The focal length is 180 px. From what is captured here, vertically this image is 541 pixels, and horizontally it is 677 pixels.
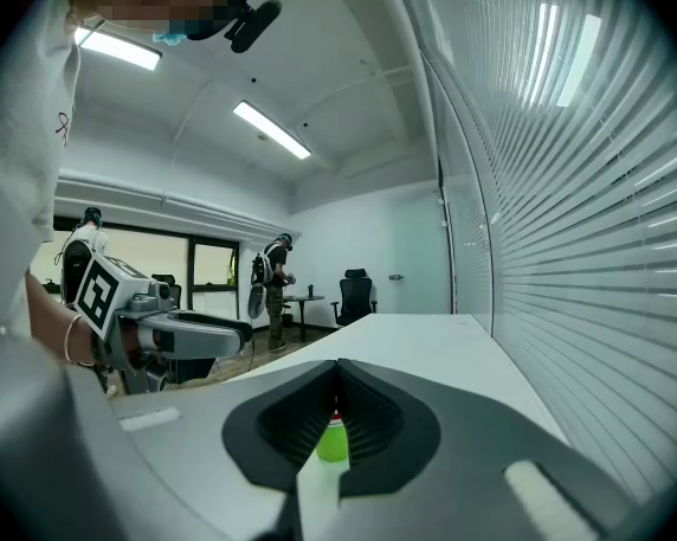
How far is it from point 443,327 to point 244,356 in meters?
2.449

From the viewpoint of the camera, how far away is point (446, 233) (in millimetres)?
2338

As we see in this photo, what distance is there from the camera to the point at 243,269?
3.298m

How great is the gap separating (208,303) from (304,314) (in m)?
1.867

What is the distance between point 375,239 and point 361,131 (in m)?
1.898

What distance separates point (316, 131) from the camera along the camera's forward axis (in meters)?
2.597

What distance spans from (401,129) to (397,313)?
117.66 inches

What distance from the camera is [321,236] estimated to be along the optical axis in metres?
3.531

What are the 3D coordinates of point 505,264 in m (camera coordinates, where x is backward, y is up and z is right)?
(-0.445, 0.023, 0.526)

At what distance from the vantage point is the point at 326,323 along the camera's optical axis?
3384 millimetres

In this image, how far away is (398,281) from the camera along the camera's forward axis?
105.75 inches

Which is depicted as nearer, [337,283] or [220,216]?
[220,216]

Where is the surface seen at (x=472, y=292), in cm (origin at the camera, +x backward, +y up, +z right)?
(-85.1, -11.9, 73.7)

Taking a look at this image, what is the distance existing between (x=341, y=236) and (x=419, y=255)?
56.06 inches

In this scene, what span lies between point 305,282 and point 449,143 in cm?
323.1

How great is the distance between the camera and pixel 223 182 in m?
2.724

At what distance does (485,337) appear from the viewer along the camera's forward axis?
0.515 metres

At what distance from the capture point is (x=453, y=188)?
117.1cm

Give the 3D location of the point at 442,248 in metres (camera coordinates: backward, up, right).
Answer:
(-2.366, 0.329, 1.479)

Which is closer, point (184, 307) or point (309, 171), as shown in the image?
point (184, 307)

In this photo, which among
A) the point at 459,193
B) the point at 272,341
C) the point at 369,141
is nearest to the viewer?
the point at 459,193

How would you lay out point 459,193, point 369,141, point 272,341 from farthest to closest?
point 369,141 > point 272,341 > point 459,193
